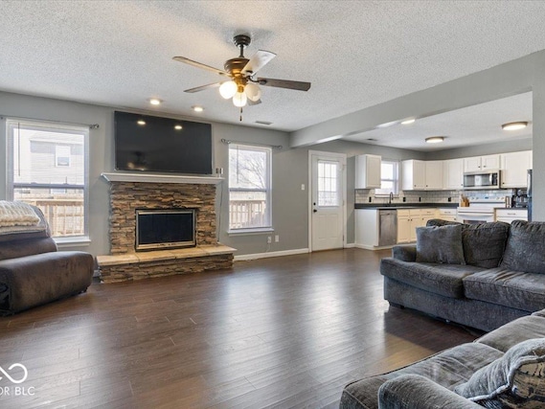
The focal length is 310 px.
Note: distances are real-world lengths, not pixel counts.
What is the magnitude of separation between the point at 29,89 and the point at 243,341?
13.1 ft

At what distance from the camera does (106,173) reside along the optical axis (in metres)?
4.34

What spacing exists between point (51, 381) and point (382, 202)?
721 cm

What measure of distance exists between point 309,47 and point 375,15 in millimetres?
625

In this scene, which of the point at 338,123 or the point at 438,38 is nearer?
the point at 438,38

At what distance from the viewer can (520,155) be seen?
6505mm

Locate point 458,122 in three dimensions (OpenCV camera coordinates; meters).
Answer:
(3.13, -1.39, 5.30)

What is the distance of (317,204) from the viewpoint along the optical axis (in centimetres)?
668

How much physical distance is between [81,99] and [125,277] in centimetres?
250

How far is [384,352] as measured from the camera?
7.42 feet

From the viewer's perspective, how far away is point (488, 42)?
8.69 feet

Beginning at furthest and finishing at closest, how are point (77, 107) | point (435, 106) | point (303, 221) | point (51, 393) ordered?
point (303, 221)
point (77, 107)
point (435, 106)
point (51, 393)

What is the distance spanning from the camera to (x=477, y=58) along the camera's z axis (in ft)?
9.65

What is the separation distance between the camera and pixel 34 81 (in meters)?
3.53

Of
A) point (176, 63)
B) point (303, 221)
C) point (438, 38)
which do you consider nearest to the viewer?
point (438, 38)

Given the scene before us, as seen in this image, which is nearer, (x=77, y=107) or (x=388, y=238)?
(x=77, y=107)

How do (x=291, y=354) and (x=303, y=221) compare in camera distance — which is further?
(x=303, y=221)

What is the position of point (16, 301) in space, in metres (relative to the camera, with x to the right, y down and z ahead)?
(-2.41, 0.91, 2.87)

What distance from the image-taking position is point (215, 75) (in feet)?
11.1

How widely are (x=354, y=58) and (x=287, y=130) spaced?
10.3ft

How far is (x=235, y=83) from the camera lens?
2543mm

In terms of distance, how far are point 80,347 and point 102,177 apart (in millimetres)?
2856

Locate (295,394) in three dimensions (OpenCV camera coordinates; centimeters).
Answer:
(13, 108, 177)
